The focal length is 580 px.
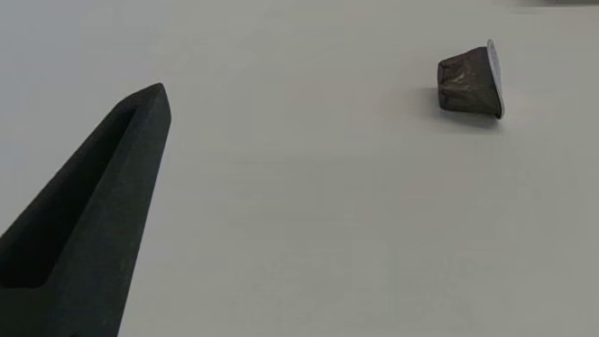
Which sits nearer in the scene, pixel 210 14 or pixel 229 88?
pixel 229 88

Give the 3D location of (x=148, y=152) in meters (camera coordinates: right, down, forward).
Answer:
(-0.028, -0.003, 0.110)

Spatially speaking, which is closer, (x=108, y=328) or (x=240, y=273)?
(x=108, y=328)

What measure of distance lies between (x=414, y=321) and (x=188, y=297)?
0.08 metres

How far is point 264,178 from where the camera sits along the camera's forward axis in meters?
0.24

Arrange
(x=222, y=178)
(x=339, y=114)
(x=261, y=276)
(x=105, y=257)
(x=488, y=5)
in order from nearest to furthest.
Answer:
(x=105, y=257) < (x=261, y=276) < (x=222, y=178) < (x=339, y=114) < (x=488, y=5)

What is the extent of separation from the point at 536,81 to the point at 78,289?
0.806 feet

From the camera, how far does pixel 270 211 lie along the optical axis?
0.743 ft

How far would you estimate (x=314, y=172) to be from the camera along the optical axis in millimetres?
239

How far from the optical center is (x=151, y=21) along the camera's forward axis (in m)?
0.32

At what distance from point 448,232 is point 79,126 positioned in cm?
16.6

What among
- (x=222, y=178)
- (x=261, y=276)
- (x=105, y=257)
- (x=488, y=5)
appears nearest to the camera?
(x=105, y=257)

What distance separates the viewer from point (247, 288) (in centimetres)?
20.4

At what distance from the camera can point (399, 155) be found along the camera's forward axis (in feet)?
0.79

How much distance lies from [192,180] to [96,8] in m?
0.15

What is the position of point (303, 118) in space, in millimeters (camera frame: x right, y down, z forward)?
(2, -22, 261)

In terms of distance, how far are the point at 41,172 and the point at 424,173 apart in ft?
0.51

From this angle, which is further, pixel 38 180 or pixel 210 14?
pixel 210 14

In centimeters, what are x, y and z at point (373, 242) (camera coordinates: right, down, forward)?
(2.8, 2.7, 21.4)

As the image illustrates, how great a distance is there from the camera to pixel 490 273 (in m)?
0.20

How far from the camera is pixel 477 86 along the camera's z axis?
243mm

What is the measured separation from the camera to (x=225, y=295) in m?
0.20

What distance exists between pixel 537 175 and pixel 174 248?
14.4 centimetres
